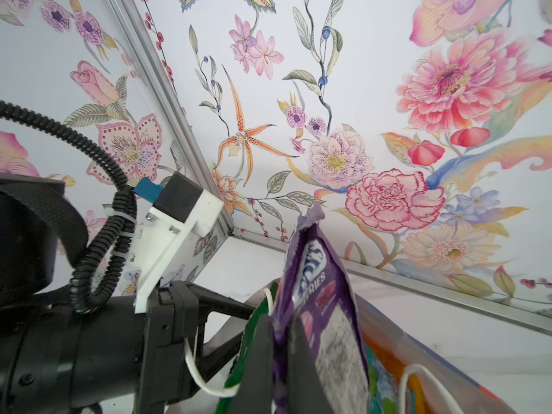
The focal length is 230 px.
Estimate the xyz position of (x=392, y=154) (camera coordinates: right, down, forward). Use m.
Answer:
(0.184, -0.078, 0.361)

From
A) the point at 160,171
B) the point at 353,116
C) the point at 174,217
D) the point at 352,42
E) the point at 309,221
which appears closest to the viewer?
the point at 309,221

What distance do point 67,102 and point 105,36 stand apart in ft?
0.43

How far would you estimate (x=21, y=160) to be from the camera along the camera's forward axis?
0.34 m

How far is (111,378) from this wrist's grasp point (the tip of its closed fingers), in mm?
114

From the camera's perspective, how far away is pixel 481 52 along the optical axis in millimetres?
246

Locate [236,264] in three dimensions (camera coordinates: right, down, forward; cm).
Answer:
(-10.0, 13.6, 59.6)

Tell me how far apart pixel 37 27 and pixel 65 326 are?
1.413 ft

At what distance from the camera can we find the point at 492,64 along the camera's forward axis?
0.811ft

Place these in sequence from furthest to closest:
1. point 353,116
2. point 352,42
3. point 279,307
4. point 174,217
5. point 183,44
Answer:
point 183,44
point 353,116
point 352,42
point 174,217
point 279,307

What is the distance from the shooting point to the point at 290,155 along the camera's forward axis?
457mm

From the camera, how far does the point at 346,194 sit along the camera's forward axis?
17.72 inches

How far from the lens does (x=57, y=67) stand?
1.162ft

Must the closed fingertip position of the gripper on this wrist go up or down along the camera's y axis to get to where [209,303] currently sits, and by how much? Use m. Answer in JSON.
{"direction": "down", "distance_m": 0.022}

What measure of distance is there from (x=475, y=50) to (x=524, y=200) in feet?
0.68

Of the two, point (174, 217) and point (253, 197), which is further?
point (253, 197)

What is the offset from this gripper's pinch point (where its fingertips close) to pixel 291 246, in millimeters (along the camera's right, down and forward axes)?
(8, -29, 10)

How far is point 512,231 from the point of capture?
0.35 metres

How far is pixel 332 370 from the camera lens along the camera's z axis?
0.336 ft

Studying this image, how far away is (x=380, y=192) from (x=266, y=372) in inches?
15.79

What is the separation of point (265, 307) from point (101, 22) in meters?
0.52

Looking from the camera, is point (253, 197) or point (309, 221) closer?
point (309, 221)

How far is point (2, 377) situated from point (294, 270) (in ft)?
0.49

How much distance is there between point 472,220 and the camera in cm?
36.5

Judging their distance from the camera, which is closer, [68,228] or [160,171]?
[68,228]

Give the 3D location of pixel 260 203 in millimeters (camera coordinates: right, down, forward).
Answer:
(-41, -9, 596)

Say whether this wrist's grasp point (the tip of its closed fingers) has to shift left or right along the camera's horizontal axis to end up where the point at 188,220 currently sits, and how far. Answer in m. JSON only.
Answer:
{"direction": "left", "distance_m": 0.065}
